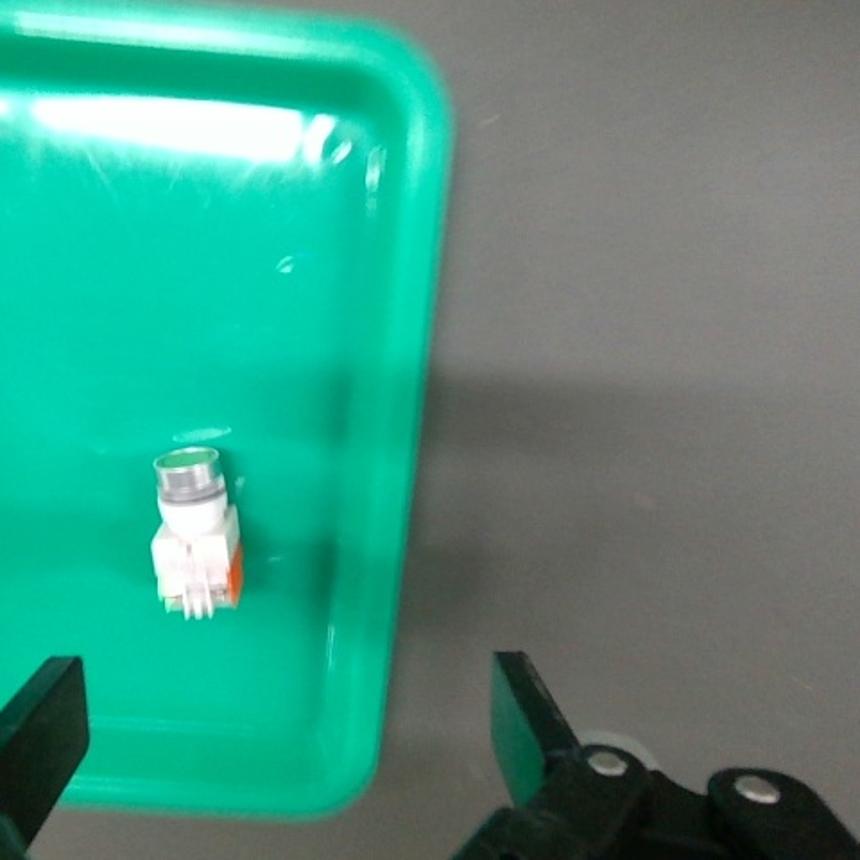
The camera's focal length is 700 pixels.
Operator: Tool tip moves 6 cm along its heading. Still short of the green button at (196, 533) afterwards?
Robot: Yes
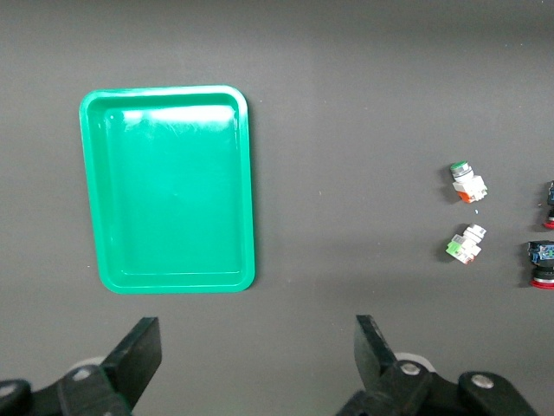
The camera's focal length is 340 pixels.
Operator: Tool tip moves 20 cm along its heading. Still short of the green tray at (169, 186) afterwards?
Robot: Yes
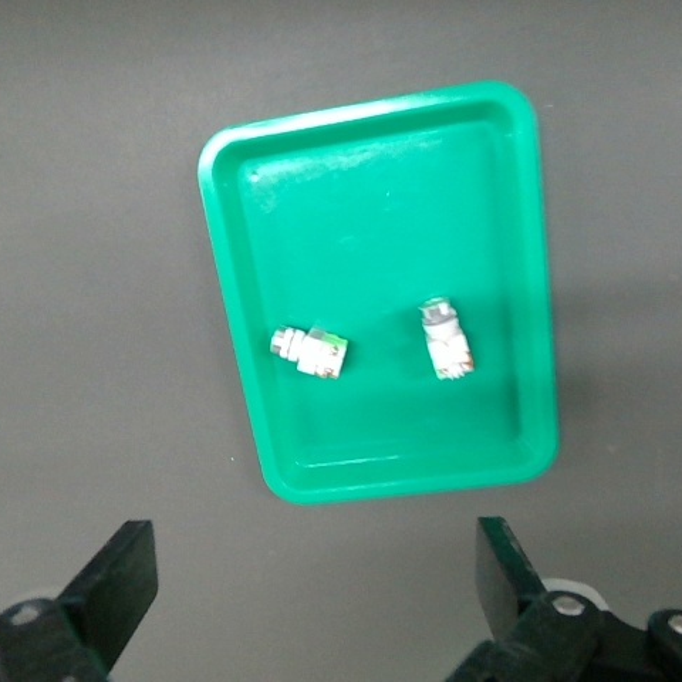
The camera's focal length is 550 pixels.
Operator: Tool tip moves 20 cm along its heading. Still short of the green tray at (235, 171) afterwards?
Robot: Yes
